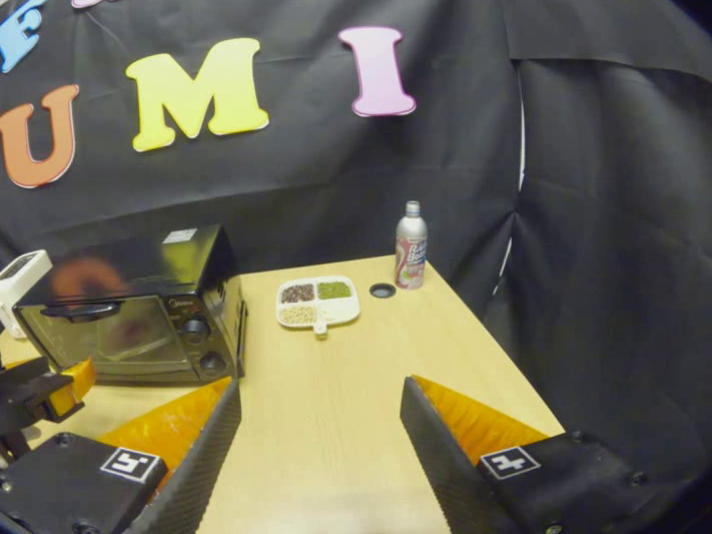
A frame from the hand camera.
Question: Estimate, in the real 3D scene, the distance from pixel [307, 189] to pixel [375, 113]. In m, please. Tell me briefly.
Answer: Measured in 3D, the distance from pixel [307, 189] to pixel [375, 113] is 0.268 meters.

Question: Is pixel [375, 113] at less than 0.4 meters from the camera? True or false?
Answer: false

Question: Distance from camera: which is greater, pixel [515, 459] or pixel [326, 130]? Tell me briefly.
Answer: Between pixel [515, 459] and pixel [326, 130], the one lying at greater depth is pixel [326, 130].

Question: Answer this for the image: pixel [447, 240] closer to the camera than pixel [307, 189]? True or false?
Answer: false

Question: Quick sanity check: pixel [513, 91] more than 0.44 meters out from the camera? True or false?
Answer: true

